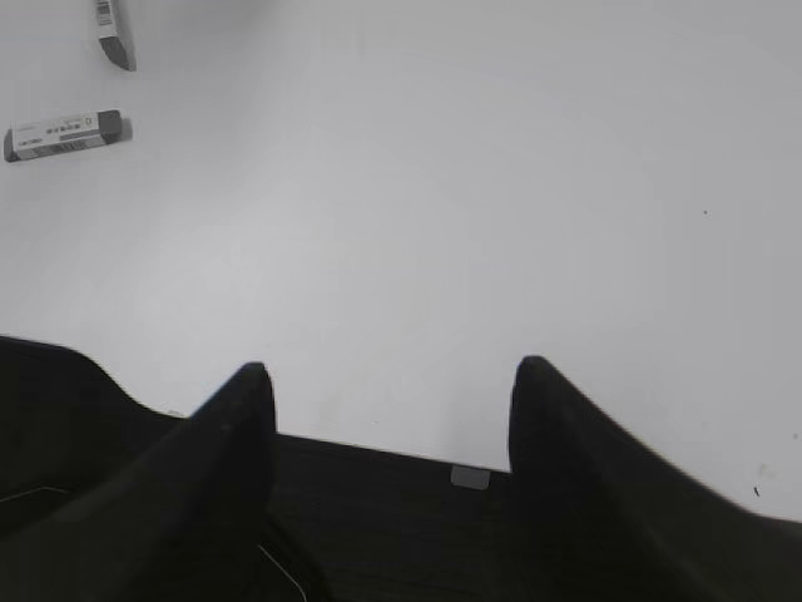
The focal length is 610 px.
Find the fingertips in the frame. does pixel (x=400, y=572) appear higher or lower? lower
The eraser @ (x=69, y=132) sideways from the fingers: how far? left by 17.1 cm
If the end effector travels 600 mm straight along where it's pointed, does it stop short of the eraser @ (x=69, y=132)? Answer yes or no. no
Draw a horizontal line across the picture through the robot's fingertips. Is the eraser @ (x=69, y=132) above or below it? above
